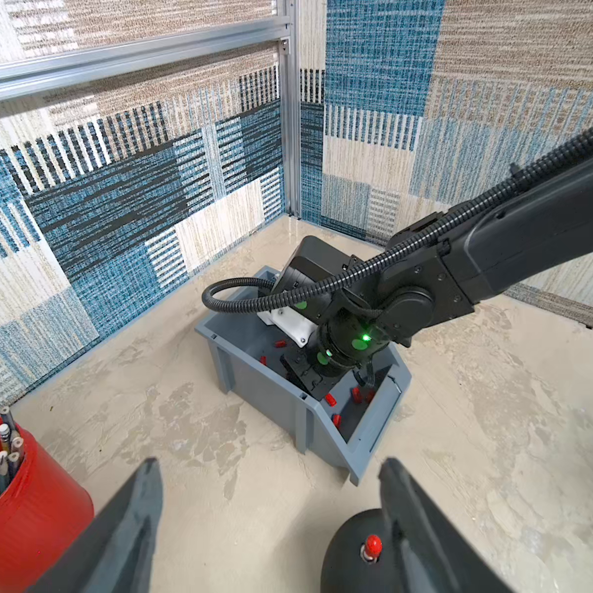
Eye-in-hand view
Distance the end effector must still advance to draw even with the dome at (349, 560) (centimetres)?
8.2 cm
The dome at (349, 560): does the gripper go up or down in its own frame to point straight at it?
down
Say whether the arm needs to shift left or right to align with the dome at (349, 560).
right
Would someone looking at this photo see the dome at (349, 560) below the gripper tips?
yes
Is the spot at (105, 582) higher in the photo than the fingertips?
no
